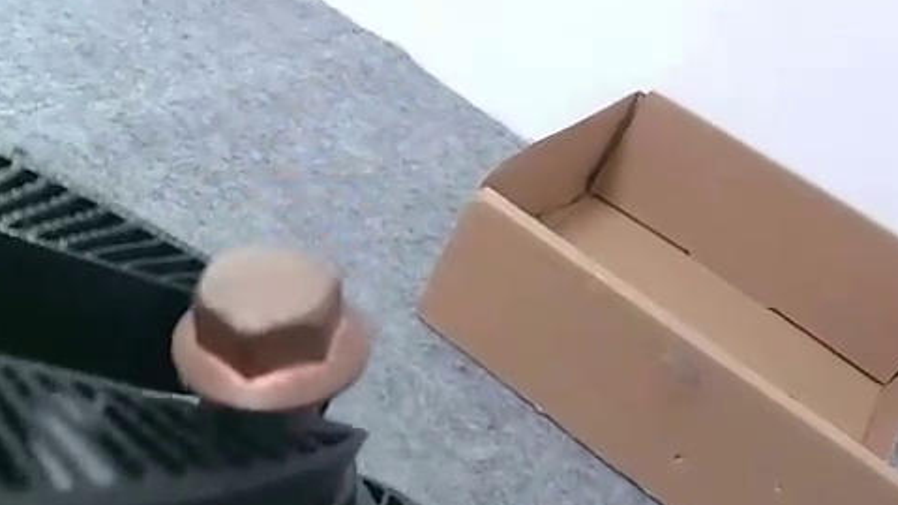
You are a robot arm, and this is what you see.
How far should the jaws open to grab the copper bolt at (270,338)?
approximately 2 cm

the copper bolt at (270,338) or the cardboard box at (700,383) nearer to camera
the copper bolt

